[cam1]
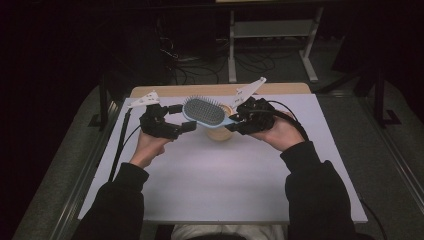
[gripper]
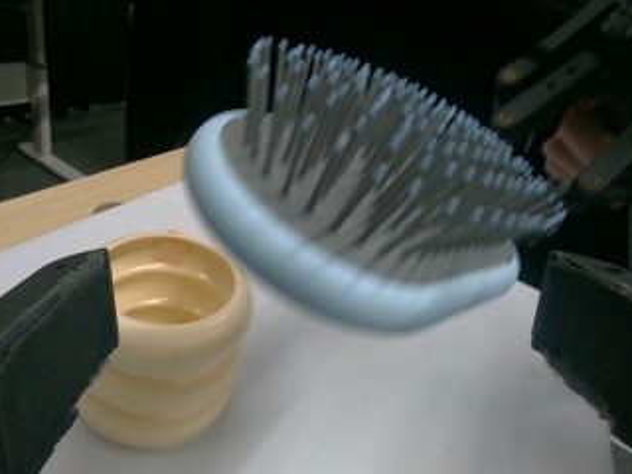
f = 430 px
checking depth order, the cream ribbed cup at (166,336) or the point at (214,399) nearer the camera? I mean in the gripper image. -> The cream ribbed cup at (166,336)
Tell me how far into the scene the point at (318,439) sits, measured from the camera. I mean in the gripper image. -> 29.3 cm
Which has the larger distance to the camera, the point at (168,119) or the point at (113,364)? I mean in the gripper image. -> The point at (168,119)
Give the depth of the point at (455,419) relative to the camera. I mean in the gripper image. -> 34.4 cm
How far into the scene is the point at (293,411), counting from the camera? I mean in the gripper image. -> 30.4 cm
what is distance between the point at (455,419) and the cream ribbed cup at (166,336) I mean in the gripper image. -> 24.7 cm
